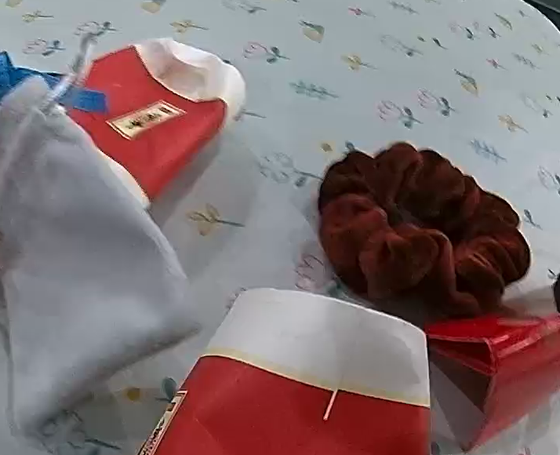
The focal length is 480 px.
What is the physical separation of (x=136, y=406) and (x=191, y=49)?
0.145m

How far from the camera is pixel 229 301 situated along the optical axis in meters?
0.172

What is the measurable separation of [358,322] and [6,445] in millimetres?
121

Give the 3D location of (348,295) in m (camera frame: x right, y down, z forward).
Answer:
(0.026, 0.026, 0.183)

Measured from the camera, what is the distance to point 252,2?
28.3 centimetres

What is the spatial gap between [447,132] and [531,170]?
5.4cm

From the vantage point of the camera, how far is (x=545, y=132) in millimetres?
271

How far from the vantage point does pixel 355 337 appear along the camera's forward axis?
0.097 meters

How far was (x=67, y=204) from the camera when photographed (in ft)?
0.430

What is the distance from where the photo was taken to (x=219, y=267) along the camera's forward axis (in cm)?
17.9

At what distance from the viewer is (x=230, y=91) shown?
184 mm

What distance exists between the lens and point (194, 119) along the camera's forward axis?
178mm

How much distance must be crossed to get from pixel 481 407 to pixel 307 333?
0.072m

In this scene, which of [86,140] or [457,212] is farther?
[457,212]

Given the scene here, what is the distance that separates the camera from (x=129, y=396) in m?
0.146

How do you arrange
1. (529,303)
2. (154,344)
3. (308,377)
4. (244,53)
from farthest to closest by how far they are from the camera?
1. (244,53)
2. (529,303)
3. (154,344)
4. (308,377)

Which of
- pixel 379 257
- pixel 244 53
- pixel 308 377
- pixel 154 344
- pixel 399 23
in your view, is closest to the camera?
pixel 308 377

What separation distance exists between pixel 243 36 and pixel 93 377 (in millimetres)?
205

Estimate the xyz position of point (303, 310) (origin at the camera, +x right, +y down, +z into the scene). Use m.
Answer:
(0.005, 0.017, 0.100)

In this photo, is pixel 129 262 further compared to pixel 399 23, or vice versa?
pixel 399 23

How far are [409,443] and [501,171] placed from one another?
0.618 ft

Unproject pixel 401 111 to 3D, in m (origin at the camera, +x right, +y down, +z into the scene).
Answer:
(0.064, -0.063, 0.247)

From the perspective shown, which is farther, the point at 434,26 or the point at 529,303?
the point at 434,26
